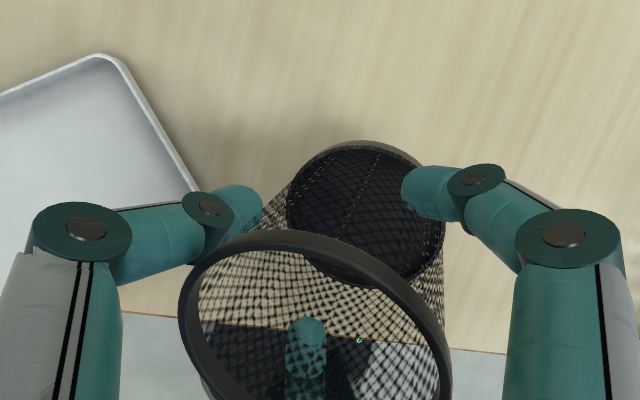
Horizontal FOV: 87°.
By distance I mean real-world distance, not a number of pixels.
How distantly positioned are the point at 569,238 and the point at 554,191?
266 millimetres

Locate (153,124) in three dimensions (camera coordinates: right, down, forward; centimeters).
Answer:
(-9.1, -4.1, 18.7)

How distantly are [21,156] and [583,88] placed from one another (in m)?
0.388

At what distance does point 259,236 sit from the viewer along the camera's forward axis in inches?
3.37

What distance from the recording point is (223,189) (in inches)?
4.68

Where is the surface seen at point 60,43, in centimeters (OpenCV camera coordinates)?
(-13.9, -8.4, 18.2)

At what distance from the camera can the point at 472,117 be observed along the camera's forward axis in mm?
252

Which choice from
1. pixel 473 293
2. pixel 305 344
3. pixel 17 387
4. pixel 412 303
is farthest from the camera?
pixel 473 293

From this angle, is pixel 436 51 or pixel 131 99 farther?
pixel 436 51

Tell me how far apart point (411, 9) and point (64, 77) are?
0.208 m

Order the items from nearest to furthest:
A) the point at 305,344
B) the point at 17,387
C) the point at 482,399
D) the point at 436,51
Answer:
the point at 17,387
the point at 305,344
the point at 436,51
the point at 482,399

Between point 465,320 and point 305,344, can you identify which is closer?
point 305,344

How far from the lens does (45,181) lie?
196 mm

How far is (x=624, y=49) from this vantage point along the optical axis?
268mm

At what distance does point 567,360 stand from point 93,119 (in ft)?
0.753

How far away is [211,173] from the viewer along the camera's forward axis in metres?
0.219

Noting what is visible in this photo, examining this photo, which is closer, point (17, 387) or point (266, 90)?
point (17, 387)

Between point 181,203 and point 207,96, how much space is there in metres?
0.127

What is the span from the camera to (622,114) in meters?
0.285

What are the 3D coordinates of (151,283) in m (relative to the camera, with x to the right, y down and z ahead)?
(-0.113, 0.056, 0.229)

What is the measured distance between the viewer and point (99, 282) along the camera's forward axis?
0.065 metres

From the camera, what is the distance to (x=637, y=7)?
261mm

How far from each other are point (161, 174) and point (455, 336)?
0.278 metres
